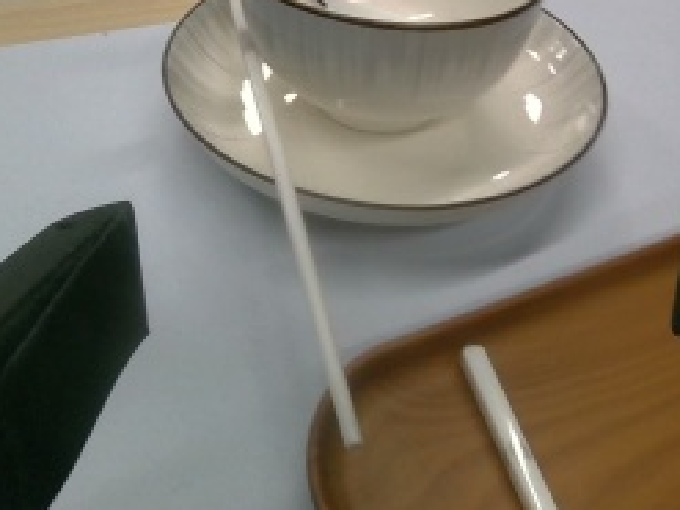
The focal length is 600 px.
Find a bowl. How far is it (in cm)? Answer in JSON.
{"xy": [392, 59], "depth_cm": 18.9}
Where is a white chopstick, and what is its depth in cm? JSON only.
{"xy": [331, 373], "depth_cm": 15.6}
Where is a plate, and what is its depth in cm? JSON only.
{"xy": [422, 177], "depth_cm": 23.6}
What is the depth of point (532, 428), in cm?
16.4
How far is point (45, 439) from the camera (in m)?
0.067
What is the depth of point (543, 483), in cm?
15.0
